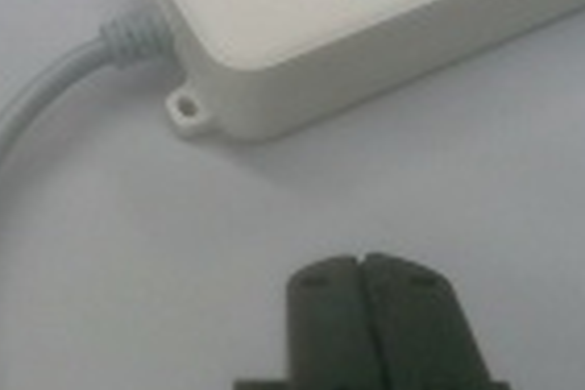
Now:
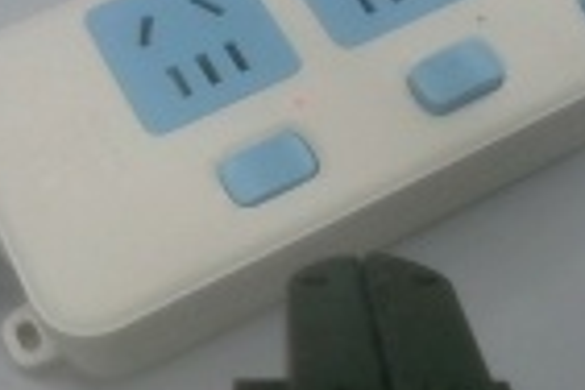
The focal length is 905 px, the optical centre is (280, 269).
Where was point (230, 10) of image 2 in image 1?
out of view
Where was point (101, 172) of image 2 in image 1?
out of view
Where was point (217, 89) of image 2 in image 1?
out of view
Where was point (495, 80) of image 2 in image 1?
out of view
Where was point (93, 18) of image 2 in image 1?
out of view
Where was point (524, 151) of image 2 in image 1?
out of view
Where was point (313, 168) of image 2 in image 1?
out of view
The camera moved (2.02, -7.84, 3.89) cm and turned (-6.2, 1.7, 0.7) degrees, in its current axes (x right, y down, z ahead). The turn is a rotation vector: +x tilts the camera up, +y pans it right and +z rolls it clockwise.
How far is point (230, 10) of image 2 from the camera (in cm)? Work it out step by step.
In image 1: out of view, so can't triangulate
Depth ≈ 18.4 cm
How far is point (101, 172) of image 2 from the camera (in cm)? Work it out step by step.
In image 1: out of view, so can't triangulate
Depth ≈ 17.0 cm
